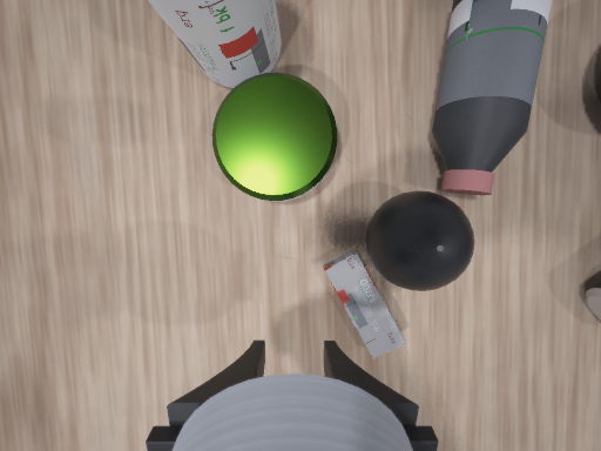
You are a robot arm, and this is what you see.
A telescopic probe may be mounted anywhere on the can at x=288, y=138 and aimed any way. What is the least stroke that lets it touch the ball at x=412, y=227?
approx. 1.7 inches

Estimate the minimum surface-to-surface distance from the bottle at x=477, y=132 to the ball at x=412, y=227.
approx. 0.3 inches

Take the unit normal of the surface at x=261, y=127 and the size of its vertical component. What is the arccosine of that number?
approx. 0 deg

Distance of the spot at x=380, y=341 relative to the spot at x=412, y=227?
approx. 4.0 inches

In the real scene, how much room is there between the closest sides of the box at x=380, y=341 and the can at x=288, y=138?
approx. 2.2 inches

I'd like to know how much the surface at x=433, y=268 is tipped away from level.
approx. 22 deg

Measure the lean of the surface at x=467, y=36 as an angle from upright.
approx. 32 deg

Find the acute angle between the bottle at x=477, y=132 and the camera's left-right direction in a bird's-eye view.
approx. 83 deg

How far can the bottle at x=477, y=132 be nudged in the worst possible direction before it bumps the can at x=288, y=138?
approx. 2.6 inches

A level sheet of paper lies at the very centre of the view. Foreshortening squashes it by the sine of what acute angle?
approx. 85 deg

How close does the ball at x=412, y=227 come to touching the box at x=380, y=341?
approx. 0.3 inches

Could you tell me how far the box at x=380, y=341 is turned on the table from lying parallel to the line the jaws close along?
approx. 60 deg

